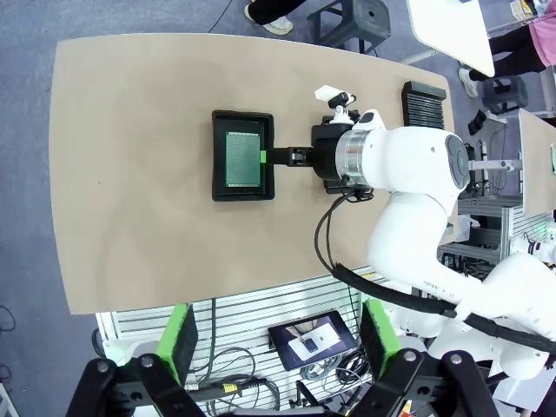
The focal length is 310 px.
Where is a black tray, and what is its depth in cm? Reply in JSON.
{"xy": [238, 182], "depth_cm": 68.0}
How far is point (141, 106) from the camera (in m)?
0.58
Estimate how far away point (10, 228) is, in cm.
111.7
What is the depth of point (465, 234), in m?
2.02
